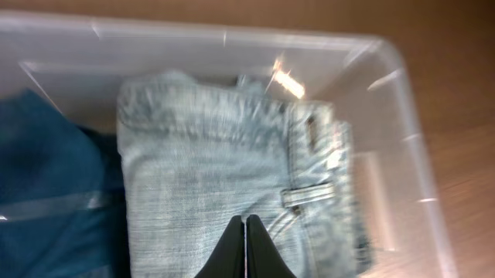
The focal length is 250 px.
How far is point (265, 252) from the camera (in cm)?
6.5
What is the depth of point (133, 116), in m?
0.182
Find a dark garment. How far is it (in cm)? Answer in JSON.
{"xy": [64, 224], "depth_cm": 18.0}
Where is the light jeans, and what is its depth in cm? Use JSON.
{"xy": [233, 153], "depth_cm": 19.0}
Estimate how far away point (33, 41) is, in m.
0.165
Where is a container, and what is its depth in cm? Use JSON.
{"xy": [71, 55], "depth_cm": 18.3}
